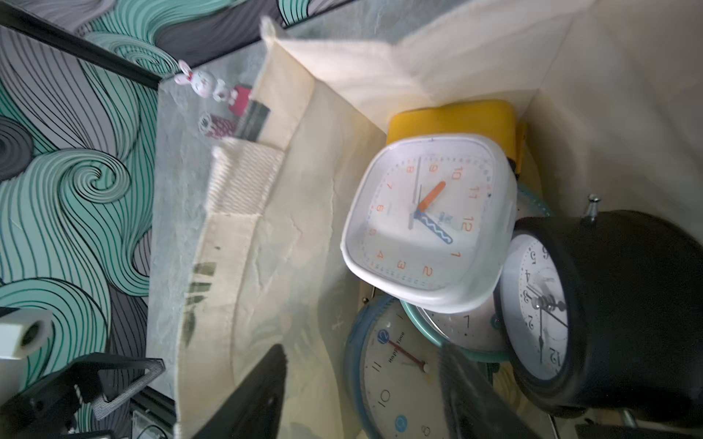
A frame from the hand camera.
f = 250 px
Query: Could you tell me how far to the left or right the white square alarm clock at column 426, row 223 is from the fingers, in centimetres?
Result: 3.9 centimeters to the right
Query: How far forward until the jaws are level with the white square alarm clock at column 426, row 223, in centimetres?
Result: 6.6 centimeters
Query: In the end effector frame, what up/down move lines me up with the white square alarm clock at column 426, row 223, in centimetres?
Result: 2.0 centimeters up
